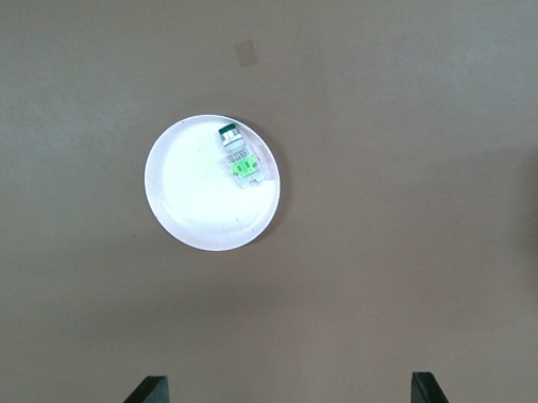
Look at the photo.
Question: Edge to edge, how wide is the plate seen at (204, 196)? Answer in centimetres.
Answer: 18.5 centimetres or so.

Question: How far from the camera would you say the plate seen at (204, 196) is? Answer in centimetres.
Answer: Maybe 57.6 centimetres.

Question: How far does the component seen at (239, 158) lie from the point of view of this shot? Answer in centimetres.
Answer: 53.4 centimetres from the camera.

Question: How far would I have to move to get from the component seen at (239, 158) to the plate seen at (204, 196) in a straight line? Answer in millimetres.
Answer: About 84 millimetres.

